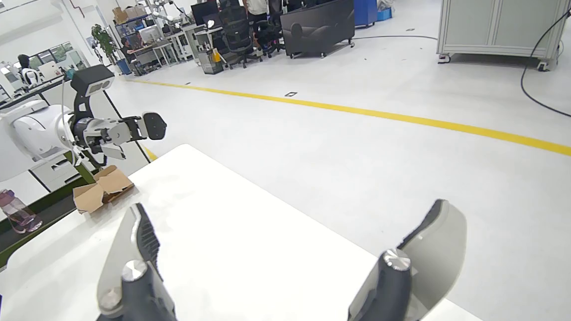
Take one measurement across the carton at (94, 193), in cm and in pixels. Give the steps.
Actual size ≈ 13.8 cm
Opposite edges: (76, 206), (123, 174)
Apparent size = √((123 - 76)² + (206 - 174)²) = 57 px
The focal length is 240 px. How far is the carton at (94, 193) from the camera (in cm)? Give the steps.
Depth = focal length × actual size / apparent size = 240 × 13.8 / 57 = 58.1 cm
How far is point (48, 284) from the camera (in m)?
0.460
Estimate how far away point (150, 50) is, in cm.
333.8
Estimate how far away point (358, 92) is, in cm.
225.8
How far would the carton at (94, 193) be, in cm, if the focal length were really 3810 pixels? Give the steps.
Depth = focal length × actual size / apparent size = 3810 × 13.8 / 57 = 922.4 cm
